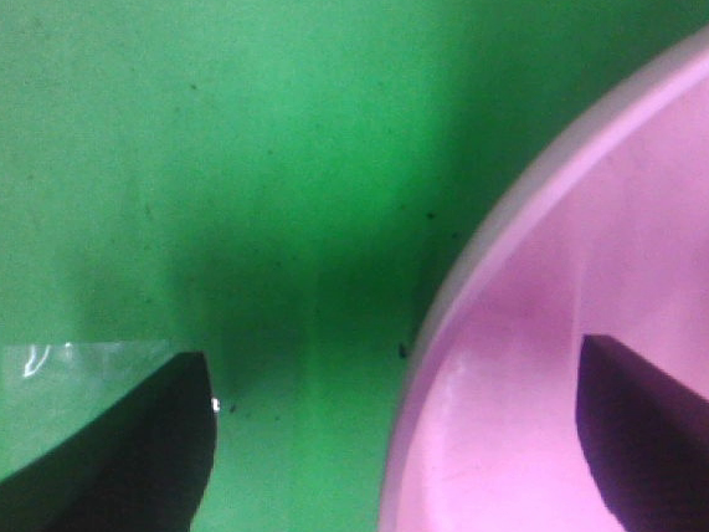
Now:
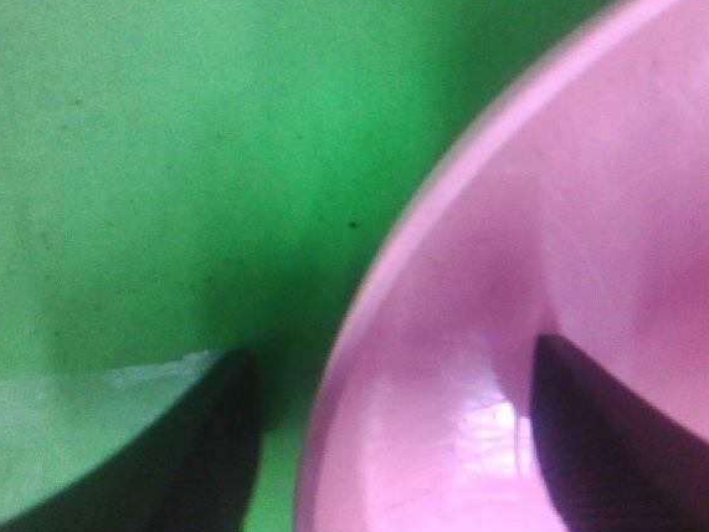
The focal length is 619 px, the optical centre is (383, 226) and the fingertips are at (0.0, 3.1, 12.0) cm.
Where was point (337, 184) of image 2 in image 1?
[420, 177]
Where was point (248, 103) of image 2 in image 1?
[347, 98]
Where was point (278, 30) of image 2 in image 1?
[384, 31]
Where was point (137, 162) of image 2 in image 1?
[241, 145]
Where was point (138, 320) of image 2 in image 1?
[227, 291]
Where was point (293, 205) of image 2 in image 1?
[378, 194]
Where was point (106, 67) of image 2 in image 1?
[222, 56]
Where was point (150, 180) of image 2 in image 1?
[251, 162]
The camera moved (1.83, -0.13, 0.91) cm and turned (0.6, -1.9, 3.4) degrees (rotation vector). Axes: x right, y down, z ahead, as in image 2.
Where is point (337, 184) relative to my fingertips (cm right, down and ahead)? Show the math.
In image 1: (420, 177)
Lens distortion: small
Without the rotation = (420, 177) rotated by (-0.6, 1.9, -3.4) degrees = (438, 181)
Shift in x = 438 - 337 = 101 px
Pixels from centre = 438 - 383 = 55 px
Depth = (focal length * move right - pixels from centre * move ahead) / shift = (619 * 1.83 - 55 * 0.91) / 101 = (1132.77 - 50.05) / 101 = 1082.72 / 101 = 10.7 cm
Right of the camera = (x - centre x) * depth / focal length = (337 - 383) * 10.7 / 619 = -0.8 cm
Down from the camera = (y - centre y) * depth / focal length = (184 - 226) * 10.7 / 619 = -0.7 cm
From the fingertips = (right, down, depth) - fingertips = (-0.8, -0.7, 10.7) - (0.0, 3.1, 12.0) = (-0.8, -3.8, -1.3) cm
Between the fingers? no
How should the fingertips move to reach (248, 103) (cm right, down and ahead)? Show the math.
In image 1: (347, 98)
Lens distortion: small
Without the rotation = (347, 98) rotated by (-0.6, 1.9, -3.4) degrees = (360, 107)
Shift in x = 360 - 248 = 112 px
Pixels from centre = 360 - 383 = -23 px
Depth = (focal length * move right - pixels from centre * move ahead) / shift = (619 * 1.83 - (-23) * 0.91) / 112 = (1132.77 - (-20.93)) / 112 = 1153.7 / 112 = 10.3 cm
Right of the camera = (x - centre x) * depth / focal length = (248 - 383) * 10.3 / 619 = -2.2 cm
Down from the camera = (y - centre y) * depth / focal length = (103 - 226) * 10.3 / 619 = -2.0 cm
From the fingertips = (right, down, depth) - fingertips = (-2.2, -2.0, 10.3) - (0.0, 3.1, 12.0) = (-2.2, -5.1, -1.7) cm
Between the fingers? no
